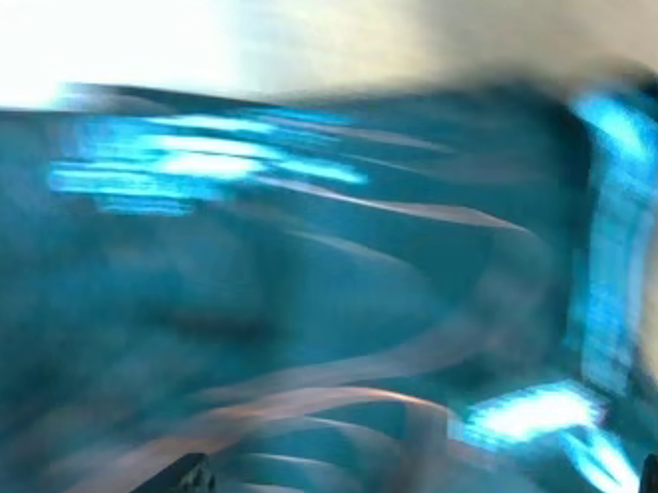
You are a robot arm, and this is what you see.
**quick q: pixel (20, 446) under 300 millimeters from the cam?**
yep

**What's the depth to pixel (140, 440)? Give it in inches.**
7.7

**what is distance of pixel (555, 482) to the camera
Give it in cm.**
25.2

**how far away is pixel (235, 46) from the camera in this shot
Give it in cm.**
19.4

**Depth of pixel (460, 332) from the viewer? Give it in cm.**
22.9

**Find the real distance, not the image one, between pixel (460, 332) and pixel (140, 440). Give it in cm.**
10.9

